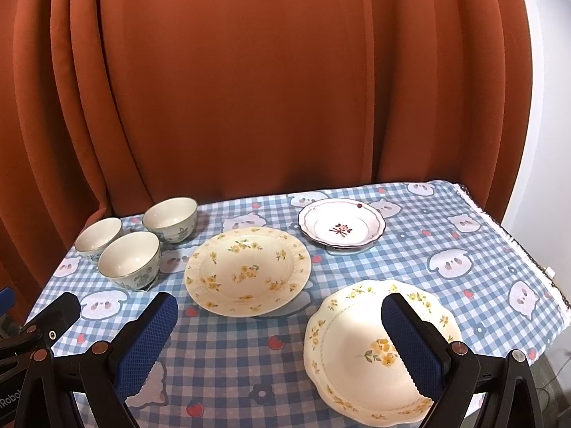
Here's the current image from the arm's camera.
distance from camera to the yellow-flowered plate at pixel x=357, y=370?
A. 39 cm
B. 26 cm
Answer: B. 26 cm
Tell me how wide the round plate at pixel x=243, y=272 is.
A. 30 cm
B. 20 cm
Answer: B. 20 cm
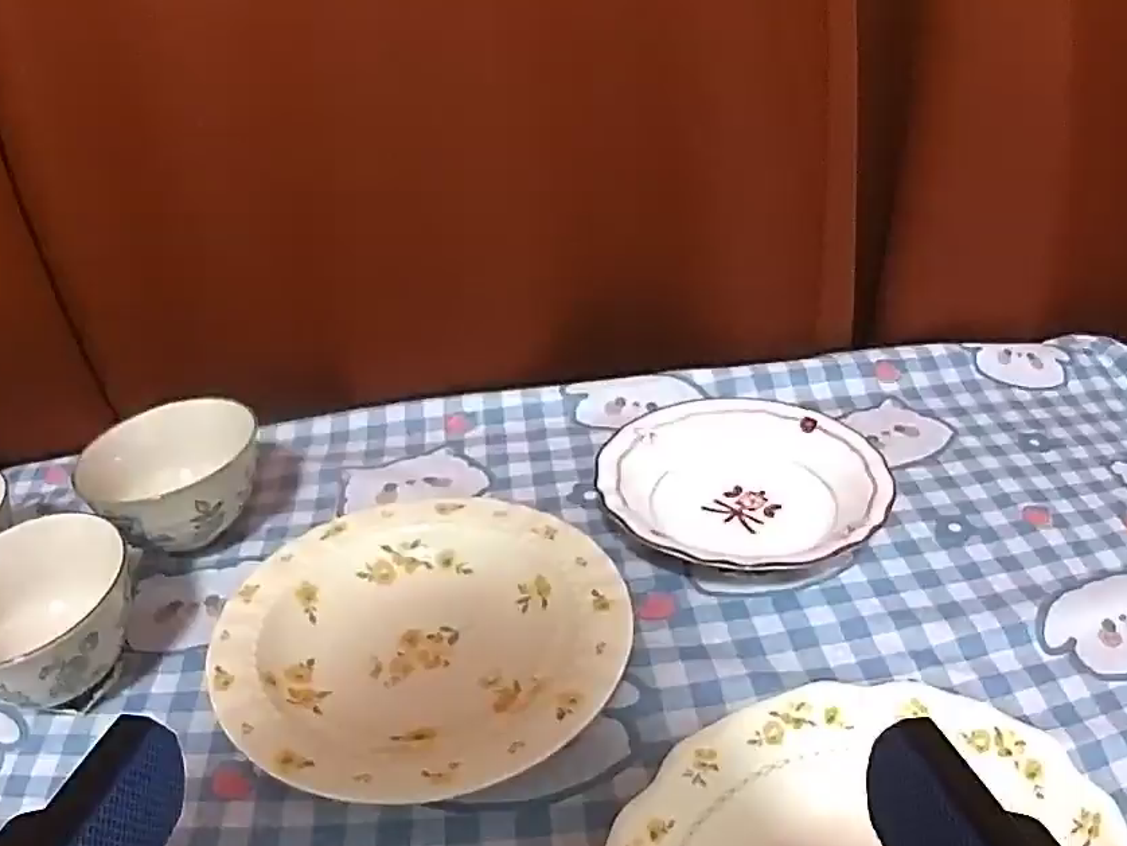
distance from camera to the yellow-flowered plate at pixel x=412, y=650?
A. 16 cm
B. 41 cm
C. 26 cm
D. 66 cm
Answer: B. 41 cm
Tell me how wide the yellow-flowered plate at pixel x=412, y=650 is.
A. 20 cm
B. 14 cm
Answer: A. 20 cm
